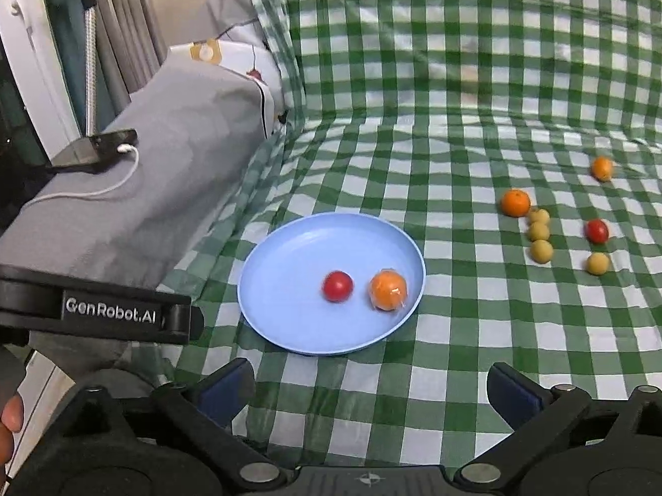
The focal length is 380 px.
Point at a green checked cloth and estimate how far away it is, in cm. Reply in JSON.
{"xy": [448, 74], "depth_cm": 62.9}
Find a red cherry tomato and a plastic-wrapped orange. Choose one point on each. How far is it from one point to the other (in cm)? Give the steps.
Red cherry tomato: at (339, 284), depth ~ 37.6 cm
Plastic-wrapped orange: at (387, 286), depth ~ 36.4 cm
Gap across the image ~ 4.7 cm
Depth gap = 37.6 - 36.4 = 1.2 cm
Distance = sqrt(gap across the image**2 + depth gap**2) = sqrt(4.7**2 + 1.2**2) = 4.9 cm
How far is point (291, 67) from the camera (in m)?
0.614
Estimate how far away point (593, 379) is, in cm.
30.5
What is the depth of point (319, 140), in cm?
63.3
